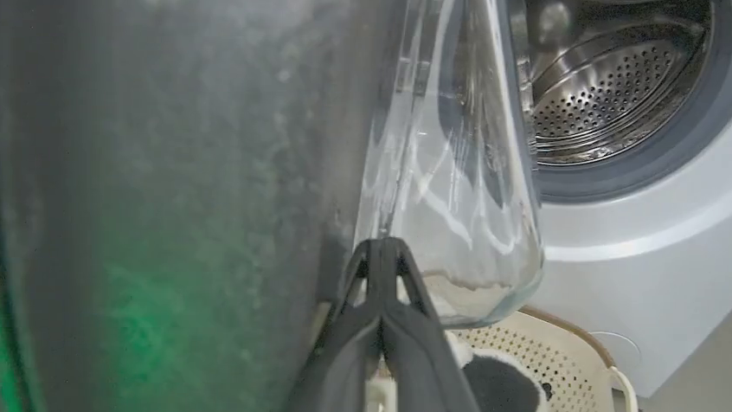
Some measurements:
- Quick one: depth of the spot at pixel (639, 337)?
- Its depth is about 57.3 cm.
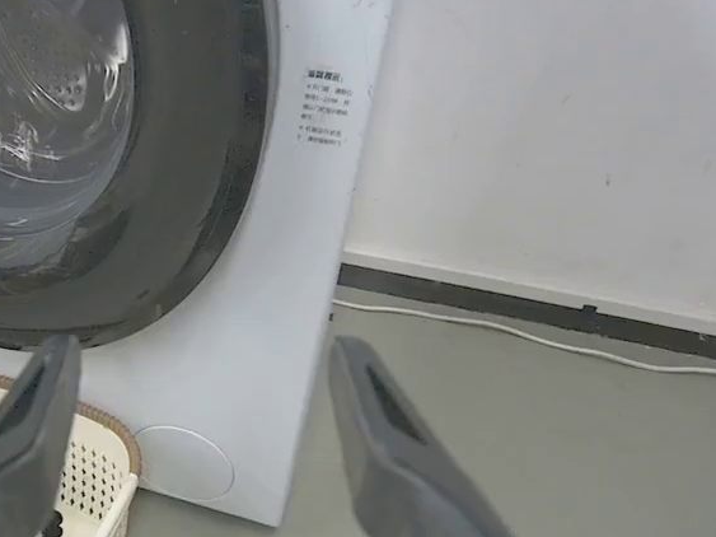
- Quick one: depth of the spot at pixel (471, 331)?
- Its depth is about 108.2 cm.
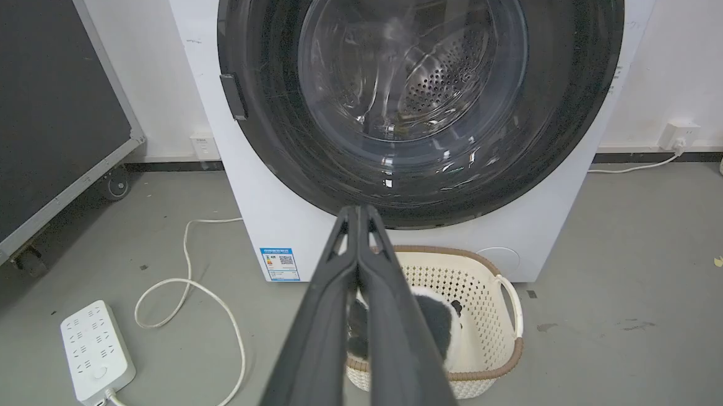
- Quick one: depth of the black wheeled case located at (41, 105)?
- Its depth is about 75.5 cm.
